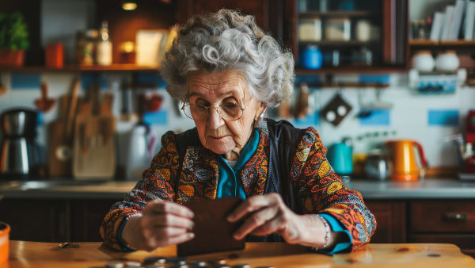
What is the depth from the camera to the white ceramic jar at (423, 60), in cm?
322.3
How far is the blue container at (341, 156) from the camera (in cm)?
309.8
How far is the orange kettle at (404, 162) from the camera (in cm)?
314.1
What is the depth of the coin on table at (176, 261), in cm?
120.8
